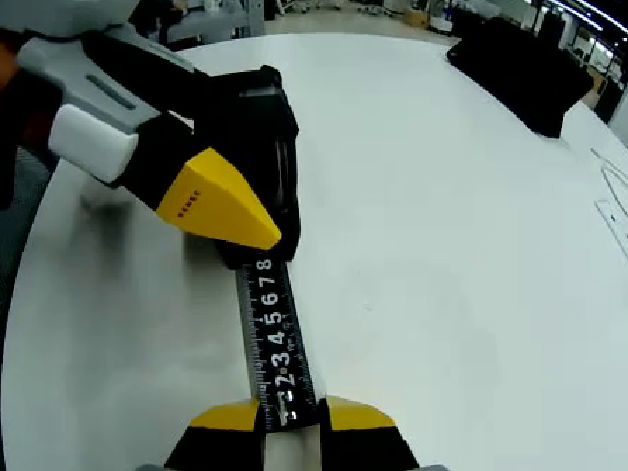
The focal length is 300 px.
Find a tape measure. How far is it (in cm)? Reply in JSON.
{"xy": [273, 336], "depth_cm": 13.3}
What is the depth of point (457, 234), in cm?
17.3
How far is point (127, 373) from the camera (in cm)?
13.0
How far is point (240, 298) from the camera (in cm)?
15.0
